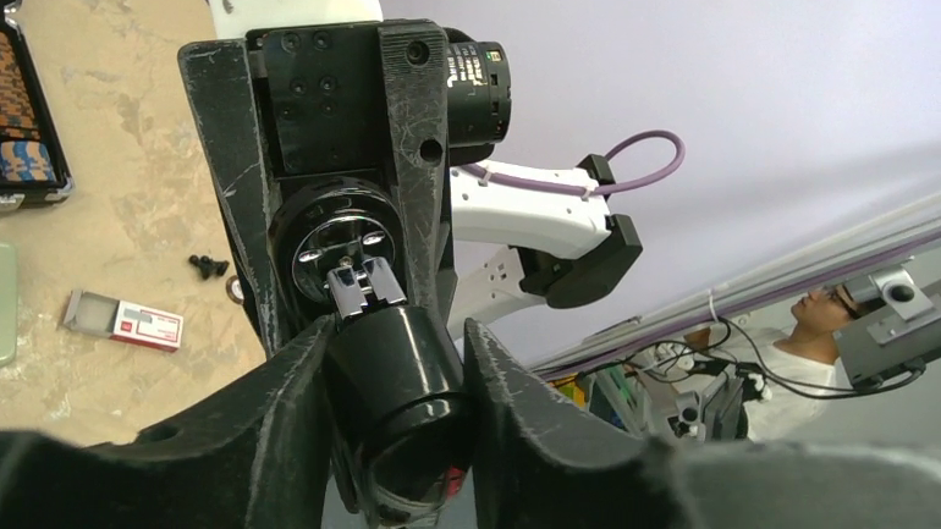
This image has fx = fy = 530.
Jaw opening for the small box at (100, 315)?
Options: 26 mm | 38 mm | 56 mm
38 mm

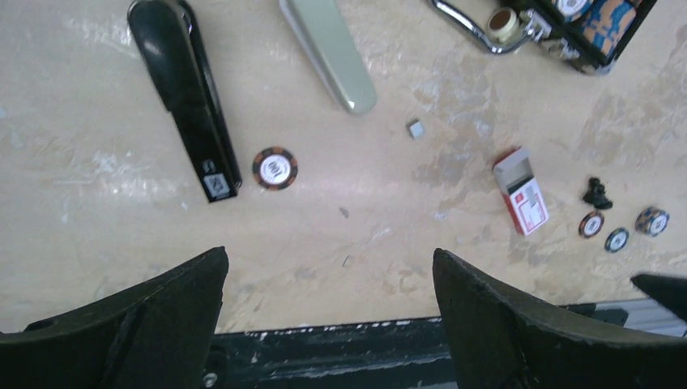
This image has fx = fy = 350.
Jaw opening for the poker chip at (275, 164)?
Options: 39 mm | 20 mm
39 mm

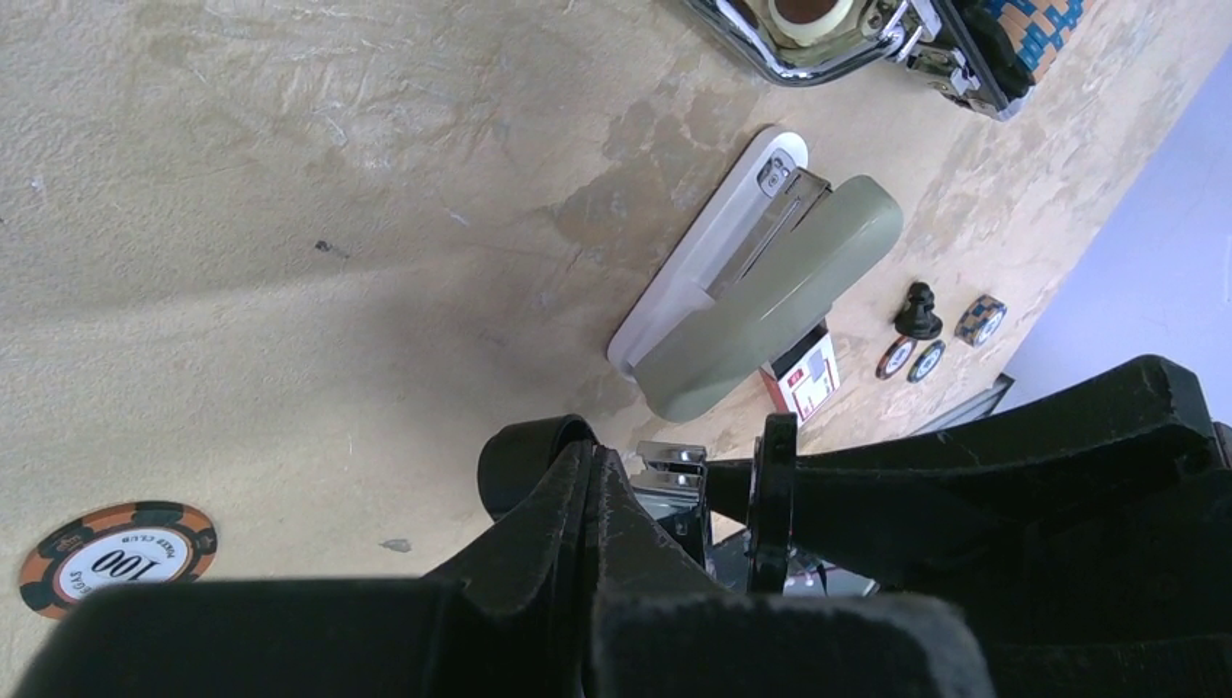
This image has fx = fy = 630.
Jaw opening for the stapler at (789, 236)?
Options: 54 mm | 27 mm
54 mm

